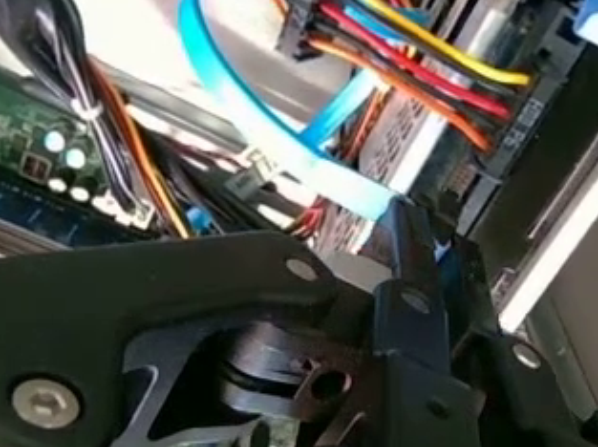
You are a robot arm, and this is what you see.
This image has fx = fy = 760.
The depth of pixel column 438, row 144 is 17.0 centimetres.
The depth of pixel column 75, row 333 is 8.1 centimetres.
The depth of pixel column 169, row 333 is 9.2 centimetres.
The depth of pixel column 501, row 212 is 17.0 centimetres.
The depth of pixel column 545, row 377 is 11.6 centimetres.
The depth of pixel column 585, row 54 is 15.2 centimetres.
